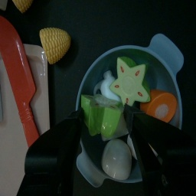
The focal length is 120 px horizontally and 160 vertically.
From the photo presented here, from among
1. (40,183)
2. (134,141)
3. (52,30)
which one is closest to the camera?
(40,183)

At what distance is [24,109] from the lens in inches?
7.62

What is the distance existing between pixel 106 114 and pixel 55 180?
75 mm

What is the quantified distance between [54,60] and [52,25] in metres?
0.049

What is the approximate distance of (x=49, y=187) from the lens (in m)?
0.065

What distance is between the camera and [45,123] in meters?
0.195

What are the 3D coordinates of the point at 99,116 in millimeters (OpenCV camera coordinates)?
(1, 16, 131)

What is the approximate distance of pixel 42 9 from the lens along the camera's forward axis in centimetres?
18.8

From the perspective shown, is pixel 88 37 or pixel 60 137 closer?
pixel 60 137

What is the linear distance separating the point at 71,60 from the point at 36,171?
0.462 ft

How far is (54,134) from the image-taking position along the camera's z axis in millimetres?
88

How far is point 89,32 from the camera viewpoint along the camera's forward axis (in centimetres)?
18.3

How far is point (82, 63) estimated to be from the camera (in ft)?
0.611

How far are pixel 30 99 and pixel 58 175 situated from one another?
15.2 cm

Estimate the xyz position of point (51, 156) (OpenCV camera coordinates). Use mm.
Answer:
(-28, 26, 70)

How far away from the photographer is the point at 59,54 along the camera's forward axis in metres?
0.171

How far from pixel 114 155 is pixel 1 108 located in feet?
0.654

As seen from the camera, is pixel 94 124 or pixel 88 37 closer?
pixel 94 124

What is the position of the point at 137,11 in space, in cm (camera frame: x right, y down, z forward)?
(5.7, -9.5, 17.4)

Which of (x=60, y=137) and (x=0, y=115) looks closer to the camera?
(x=60, y=137)

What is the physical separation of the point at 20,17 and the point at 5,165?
19.3 centimetres

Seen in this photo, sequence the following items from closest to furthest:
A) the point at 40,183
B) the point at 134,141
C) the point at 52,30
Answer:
the point at 40,183, the point at 134,141, the point at 52,30

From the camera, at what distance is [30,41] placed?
0.193 meters
